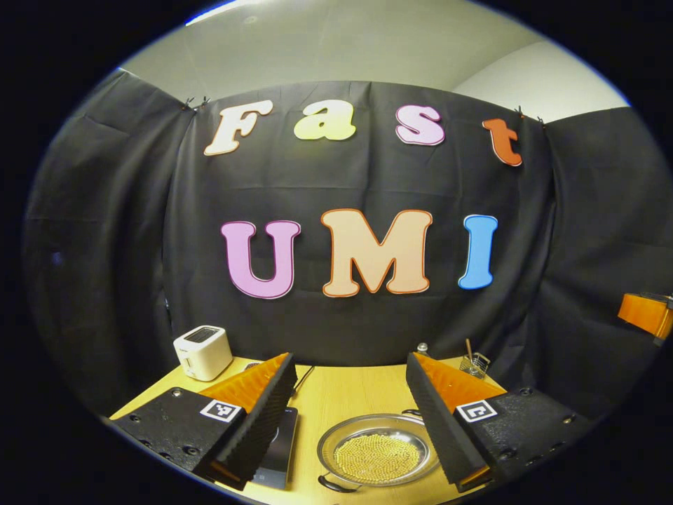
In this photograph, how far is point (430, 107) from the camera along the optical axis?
65.1 centimetres

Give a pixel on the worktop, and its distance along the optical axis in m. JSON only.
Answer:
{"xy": [352, 392], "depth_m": 0.545}

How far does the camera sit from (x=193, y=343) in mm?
560

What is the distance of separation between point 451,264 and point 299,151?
0.675 meters

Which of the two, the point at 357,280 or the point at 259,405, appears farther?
the point at 357,280

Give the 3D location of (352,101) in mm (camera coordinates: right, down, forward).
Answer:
(49, -673, 691)

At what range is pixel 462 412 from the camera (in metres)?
0.057

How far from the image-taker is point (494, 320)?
0.632 meters

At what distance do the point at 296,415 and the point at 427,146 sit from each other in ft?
3.283

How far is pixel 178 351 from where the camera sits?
0.520 meters

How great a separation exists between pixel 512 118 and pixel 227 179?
1252 millimetres

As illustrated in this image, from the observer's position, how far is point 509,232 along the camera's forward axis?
63.2cm

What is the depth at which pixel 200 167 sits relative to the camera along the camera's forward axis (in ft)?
2.495

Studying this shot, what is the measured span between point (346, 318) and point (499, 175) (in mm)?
809

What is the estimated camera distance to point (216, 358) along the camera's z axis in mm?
605

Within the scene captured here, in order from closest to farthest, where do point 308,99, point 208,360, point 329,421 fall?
point 329,421 → point 208,360 → point 308,99

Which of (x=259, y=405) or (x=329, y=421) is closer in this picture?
(x=259, y=405)

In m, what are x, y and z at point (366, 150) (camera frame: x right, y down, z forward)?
(0.095, -0.391, 0.680)
